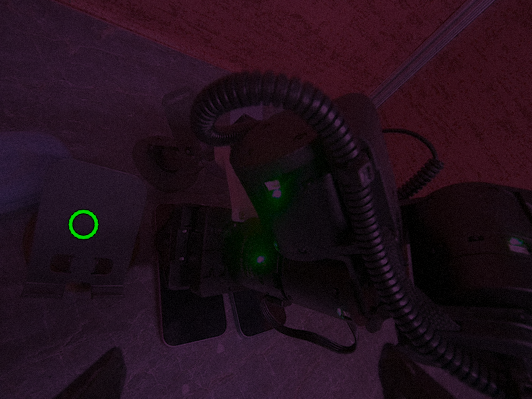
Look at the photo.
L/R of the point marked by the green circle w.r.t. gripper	left
